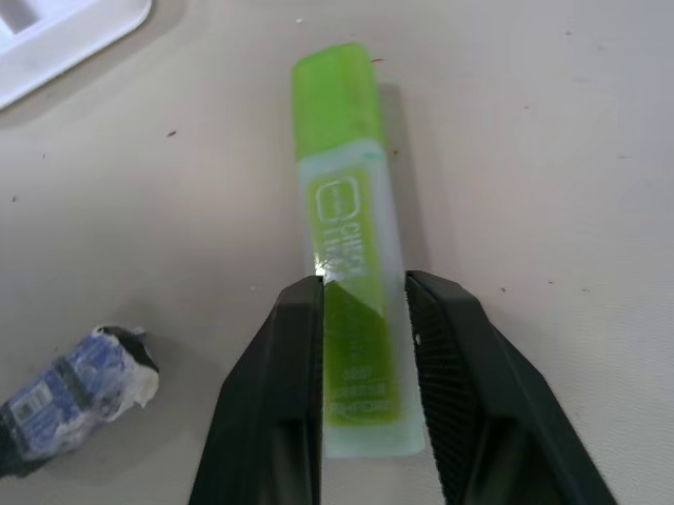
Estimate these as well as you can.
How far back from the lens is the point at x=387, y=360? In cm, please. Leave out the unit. 9.2
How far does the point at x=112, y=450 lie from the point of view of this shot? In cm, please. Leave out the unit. 11.1
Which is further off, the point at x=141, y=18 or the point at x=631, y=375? point at x=141, y=18
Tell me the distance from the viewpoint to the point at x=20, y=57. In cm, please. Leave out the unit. 13.6
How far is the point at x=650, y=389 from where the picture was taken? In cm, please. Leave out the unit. 10.8
